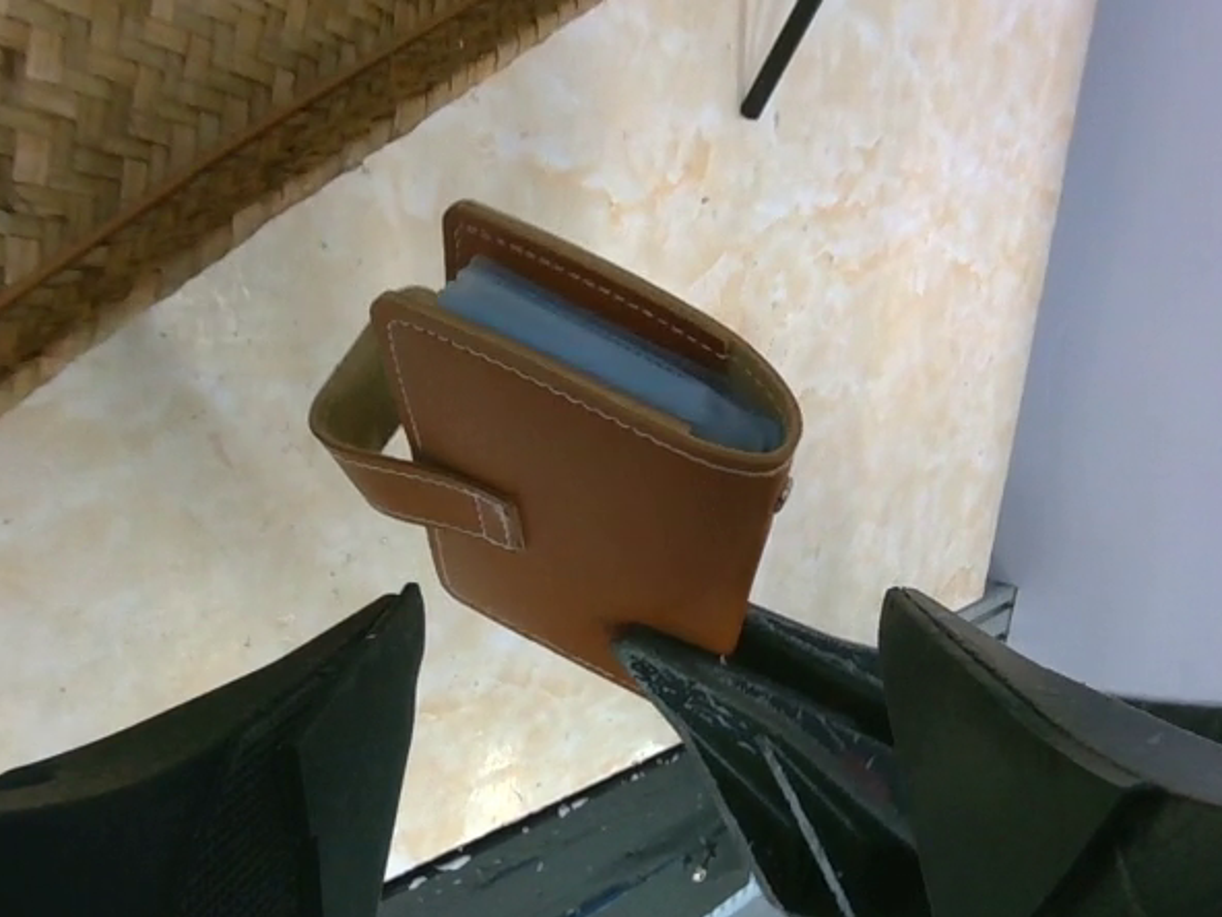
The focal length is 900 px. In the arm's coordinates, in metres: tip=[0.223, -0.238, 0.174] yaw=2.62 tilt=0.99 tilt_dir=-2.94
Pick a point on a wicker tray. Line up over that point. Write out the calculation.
Wicker tray: pixel (31, 153)
Going straight down, the gripper lands at: (428, 533)
Error right in the image ≈ -0.036 m
Error up in the image ≈ 0.080 m
Image right, in the arm's axes = (cos(yaw), sin(yaw)) = (cos(2.62), sin(2.62)) = (-0.867, 0.498)
Image up, in the arm's axes = (-sin(yaw), cos(yaw)) = (-0.498, -0.867)
Move = error right * image right + error up * image up = -0.036 * (-0.867, 0.498) + 0.080 * (-0.498, -0.867) = (-0.009, -0.087) m
Target = tip + move = (0.223, -0.238) + (-0.009, -0.087) = (0.214, -0.325) m
Distance to move = sqrt((-0.009)^2 + (-0.087)^2) = 0.087 m
Lined up already (within 0.02 m)? 0.087 >= 0.02, so no
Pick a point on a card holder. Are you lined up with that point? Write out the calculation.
Card holder: pixel (589, 496)
Going straight down, the gripper lands at: (428, 533)
Error right in the image ≈ 0.006 m
Error up in the image ≈ 0.015 m
Image right, in the arm's axes = (cos(yaw), sin(yaw)) = (cos(2.62), sin(2.62)) = (-0.867, 0.498)
Image up, in the arm's axes = (-sin(yaw), cos(yaw)) = (-0.498, -0.867)
Move = error right * image right + error up * image up = 0.006 * (-0.867, 0.498) + 0.015 * (-0.498, -0.867) = (-0.013, -0.010) m
Target = tip + move = (0.223, -0.238) + (-0.013, -0.010) = (0.210, -0.248) m
Distance to move = sqrt((-0.013)^2 + (-0.010)^2) = 0.016 m
Lined up (within 0.02 m)? 0.016 < 0.02, so yes
